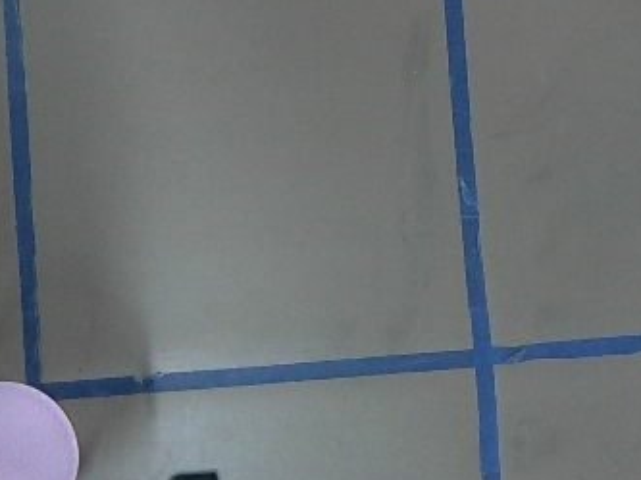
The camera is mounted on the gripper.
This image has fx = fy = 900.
The distance separating the surface at (x=518, y=336) and the surface at (x=278, y=376) is roughly 5.3 inches.
The distance separating the surface at (x=416, y=224) and the surface at (x=239, y=103) is roughly 4.7 inches.
The distance separating the surface at (x=83, y=442) and the surface at (x=205, y=66) is roughly 8.5 inches.
The estimated depth of the surface at (x=239, y=103) from the camera is 19.7 inches.
The surface at (x=205, y=66) appears at a camera distance of 19.7 inches.
Measured from the camera, the surface at (x=482, y=199) is 19.2 inches away.
The camera's distance to the surface at (x=278, y=376) comes out to 19.9 inches.
